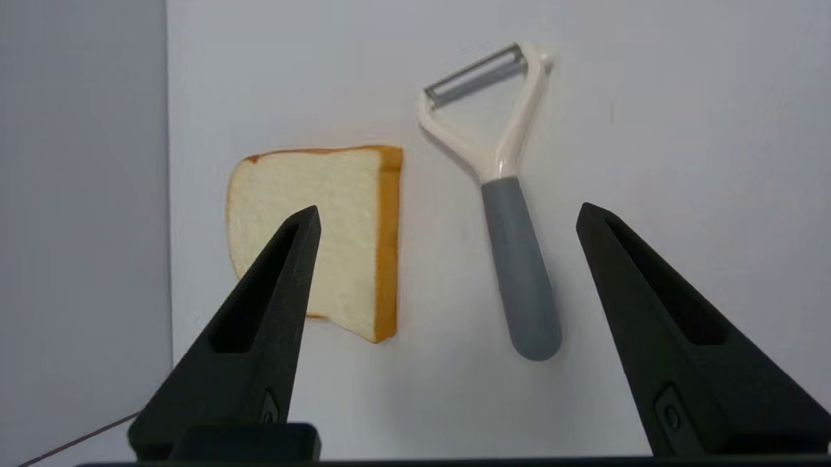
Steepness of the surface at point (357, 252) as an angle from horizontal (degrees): 1
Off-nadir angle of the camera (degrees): 33
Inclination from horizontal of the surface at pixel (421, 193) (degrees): 0
